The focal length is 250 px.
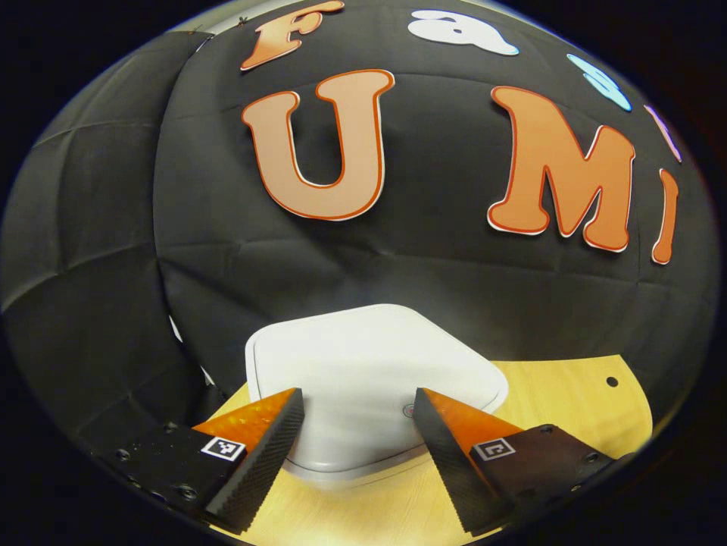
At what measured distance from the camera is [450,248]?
41.7 cm

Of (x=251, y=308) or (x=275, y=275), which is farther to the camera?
(x=251, y=308)

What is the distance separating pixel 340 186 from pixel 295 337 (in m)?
0.29

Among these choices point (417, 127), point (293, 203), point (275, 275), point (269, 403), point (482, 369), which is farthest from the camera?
point (275, 275)

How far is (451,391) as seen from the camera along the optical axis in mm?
171

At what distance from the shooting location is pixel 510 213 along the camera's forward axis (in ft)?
1.15

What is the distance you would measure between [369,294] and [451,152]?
0.36 m

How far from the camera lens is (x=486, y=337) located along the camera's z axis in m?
0.49

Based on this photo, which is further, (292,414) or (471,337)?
(471,337)

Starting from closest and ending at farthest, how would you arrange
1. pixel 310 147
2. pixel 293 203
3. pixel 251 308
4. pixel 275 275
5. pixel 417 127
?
1. pixel 417 127
2. pixel 310 147
3. pixel 293 203
4. pixel 275 275
5. pixel 251 308

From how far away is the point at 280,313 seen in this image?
620 mm

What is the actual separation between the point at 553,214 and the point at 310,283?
542 mm

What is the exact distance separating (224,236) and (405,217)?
1.343 ft

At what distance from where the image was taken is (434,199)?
38.0 centimetres

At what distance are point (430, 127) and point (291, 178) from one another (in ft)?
0.92

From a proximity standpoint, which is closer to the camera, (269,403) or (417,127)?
(269,403)

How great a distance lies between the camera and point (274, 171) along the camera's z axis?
433mm

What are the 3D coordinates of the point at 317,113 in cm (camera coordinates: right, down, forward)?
(-8.0, -32.8, 34.3)

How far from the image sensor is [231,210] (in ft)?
1.56

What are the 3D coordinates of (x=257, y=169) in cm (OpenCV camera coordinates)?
(-22.7, -25.7, 44.7)

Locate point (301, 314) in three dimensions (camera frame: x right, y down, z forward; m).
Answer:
(-0.164, 0.123, 0.614)

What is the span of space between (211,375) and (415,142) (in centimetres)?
100.0

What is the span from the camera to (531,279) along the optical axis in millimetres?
400
